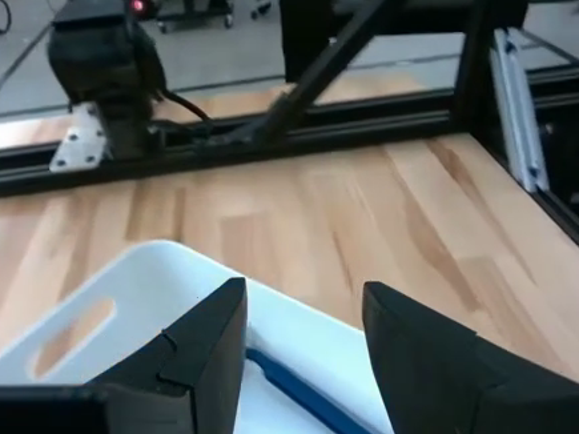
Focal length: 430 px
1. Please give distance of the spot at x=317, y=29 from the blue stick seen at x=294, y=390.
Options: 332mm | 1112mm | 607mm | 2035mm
607mm
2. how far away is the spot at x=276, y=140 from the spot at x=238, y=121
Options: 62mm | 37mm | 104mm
62mm
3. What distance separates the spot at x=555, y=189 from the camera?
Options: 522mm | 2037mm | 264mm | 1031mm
522mm
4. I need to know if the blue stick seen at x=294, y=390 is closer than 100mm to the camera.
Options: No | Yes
No
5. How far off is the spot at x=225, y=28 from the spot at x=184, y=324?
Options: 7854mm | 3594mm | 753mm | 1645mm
3594mm
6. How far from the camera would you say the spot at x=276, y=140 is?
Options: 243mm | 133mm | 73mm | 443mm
443mm
